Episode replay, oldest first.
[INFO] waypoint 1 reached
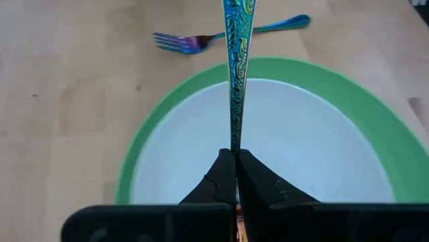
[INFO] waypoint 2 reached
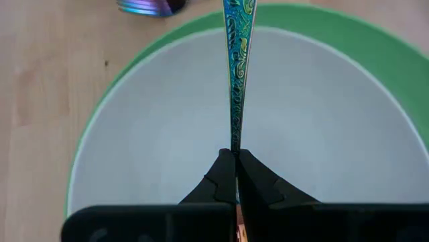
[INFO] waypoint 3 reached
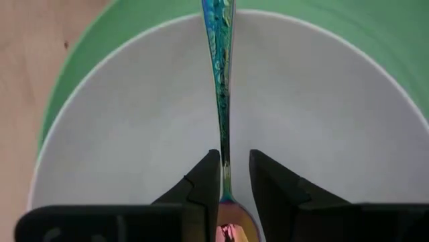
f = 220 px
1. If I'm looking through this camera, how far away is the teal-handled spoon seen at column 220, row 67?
4.1in
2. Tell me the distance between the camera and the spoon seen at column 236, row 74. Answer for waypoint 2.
3.5in
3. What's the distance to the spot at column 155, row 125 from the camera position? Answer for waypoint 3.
4.9in
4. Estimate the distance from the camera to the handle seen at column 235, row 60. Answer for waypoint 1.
3.4in
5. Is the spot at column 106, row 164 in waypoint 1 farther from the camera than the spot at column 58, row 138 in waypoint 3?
Yes
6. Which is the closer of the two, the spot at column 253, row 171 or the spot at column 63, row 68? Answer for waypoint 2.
The spot at column 253, row 171
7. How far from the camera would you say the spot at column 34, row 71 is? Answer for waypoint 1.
9.2in
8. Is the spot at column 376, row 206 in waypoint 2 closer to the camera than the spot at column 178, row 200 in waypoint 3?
Yes
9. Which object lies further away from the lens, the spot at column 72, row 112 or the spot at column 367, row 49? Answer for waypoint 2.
The spot at column 72, row 112
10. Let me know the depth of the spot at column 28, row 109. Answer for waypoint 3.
6.7in
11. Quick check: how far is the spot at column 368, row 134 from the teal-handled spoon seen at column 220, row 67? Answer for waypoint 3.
2.8in
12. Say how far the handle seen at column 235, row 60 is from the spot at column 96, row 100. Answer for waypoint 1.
7.5in
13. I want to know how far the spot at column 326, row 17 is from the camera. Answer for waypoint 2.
6.3in
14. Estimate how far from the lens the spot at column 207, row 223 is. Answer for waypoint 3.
2.4in
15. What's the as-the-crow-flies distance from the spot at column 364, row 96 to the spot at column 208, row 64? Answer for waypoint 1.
6.4in
